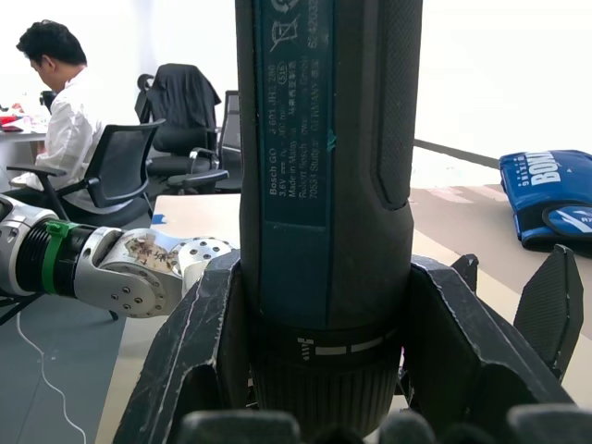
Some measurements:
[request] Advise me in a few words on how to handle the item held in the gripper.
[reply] Grip its body firmly; avoid dropping it.
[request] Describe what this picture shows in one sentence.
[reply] A robot gripper holds a dark Bosch power tool upright over a table, with a robotic arm on the left and a person seated among office chairs in the background.
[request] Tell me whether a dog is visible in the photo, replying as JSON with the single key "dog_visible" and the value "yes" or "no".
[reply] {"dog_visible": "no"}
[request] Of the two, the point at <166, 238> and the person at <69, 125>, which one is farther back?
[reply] person at <69, 125>
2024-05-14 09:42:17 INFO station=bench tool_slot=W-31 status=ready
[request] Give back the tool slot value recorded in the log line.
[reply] W-31
